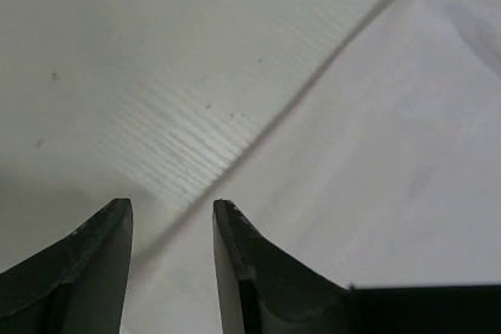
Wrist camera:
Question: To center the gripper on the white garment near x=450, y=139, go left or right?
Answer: Right.

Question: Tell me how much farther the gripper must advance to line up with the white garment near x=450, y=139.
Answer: ~7.3 centimeters.

